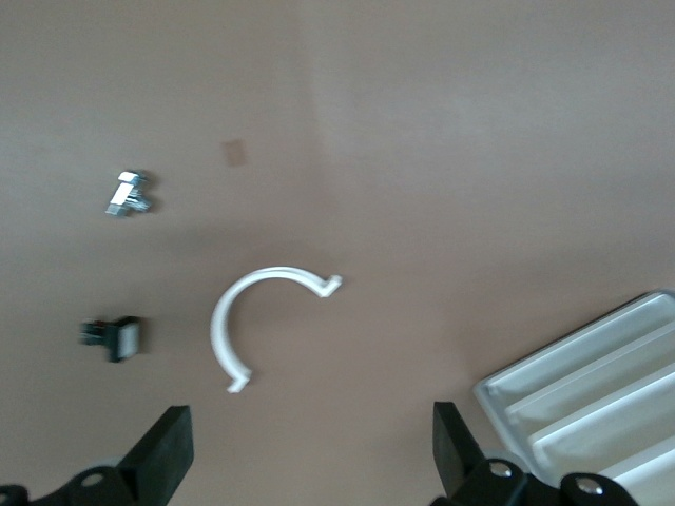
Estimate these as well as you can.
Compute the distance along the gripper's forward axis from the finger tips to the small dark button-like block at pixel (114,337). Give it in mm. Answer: That'd be 317 millimeters.
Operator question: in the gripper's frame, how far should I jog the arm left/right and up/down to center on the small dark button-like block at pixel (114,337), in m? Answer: To center the small dark button-like block at pixel (114,337) on the tool axis, the gripper moves 0.261 meters to the left and 0.062 meters down.
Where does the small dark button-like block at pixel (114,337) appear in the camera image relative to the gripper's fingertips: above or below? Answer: The small dark button-like block at pixel (114,337) appears above the gripper's fingertips in the camera image.
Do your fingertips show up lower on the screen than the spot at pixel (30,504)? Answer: No.
